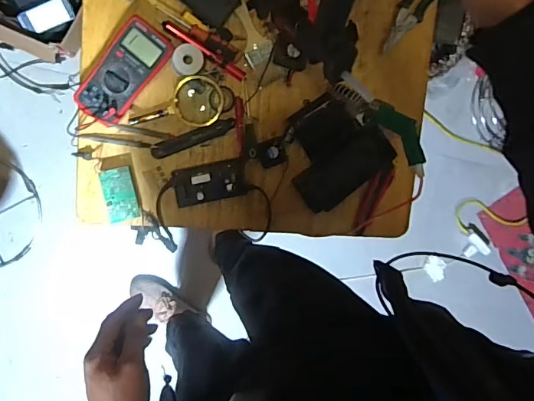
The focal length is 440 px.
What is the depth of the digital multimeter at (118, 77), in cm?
76.3
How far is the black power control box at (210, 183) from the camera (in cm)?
81.2
